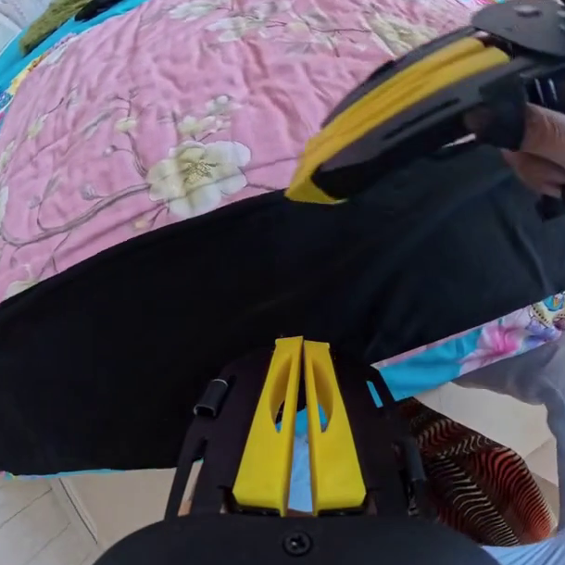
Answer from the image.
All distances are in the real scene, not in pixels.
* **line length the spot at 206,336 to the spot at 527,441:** 178.8 cm
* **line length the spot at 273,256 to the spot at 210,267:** 6.4 cm
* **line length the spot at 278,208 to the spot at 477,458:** 53.4 cm
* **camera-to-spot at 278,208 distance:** 26.8 cm
